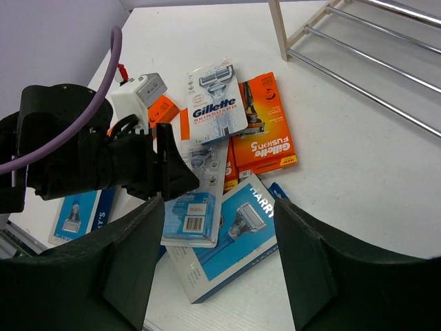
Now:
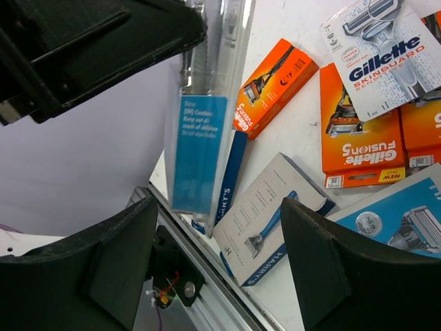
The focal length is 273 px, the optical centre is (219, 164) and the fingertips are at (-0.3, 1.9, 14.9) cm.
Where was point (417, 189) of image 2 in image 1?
[243, 192]
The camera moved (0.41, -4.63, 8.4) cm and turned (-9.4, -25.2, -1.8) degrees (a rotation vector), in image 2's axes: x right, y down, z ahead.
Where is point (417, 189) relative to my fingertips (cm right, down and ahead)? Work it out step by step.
Match in image 1: (243, 192)
Lens distortion: small, but the parallax is too slight for a reliable depth
Estimated depth ≈ 28.9 cm
Right of the camera ≈ 21.4 cm
Down from the camera ≈ 2.7 cm
From the fingertips = (right, down, depth) - fingertips = (21.4, 2.7, 28.9) - (-0.3, 1.9, 14.9) = (21.7, 0.8, 14.0) cm
Would closing now pinch that exact spot? no
